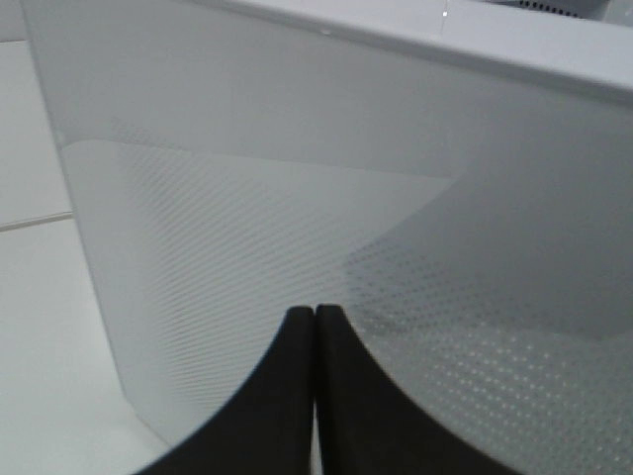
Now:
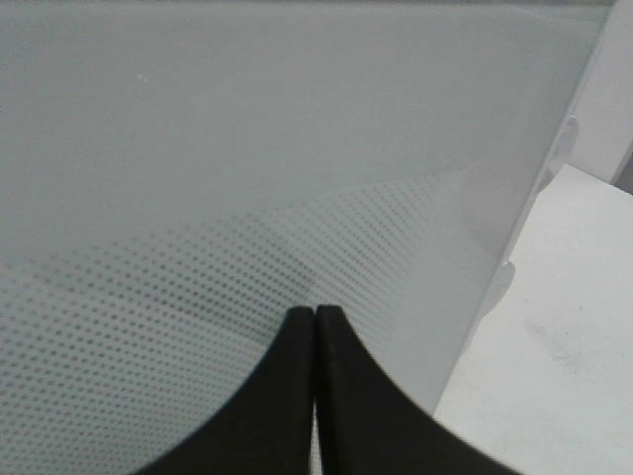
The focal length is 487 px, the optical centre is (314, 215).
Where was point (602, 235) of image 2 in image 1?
out of view
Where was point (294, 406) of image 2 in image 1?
on the gripper
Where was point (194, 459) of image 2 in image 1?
on the gripper
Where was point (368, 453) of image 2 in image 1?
on the gripper
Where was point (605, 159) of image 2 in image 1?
out of view
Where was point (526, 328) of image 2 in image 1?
out of view
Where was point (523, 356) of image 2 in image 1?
out of view
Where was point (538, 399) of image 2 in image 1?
out of view
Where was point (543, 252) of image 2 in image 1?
out of view
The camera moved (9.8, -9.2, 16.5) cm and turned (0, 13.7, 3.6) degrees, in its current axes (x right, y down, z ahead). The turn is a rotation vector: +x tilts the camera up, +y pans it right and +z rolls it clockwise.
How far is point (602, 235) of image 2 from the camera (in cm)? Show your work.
Same point in image 1: out of view, so can't triangulate
Estimated depth ≈ 50.6 cm
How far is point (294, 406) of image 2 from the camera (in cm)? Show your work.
Same point in image 1: it moves with the camera, so can't triangulate
Estimated depth ≈ 7.6 cm
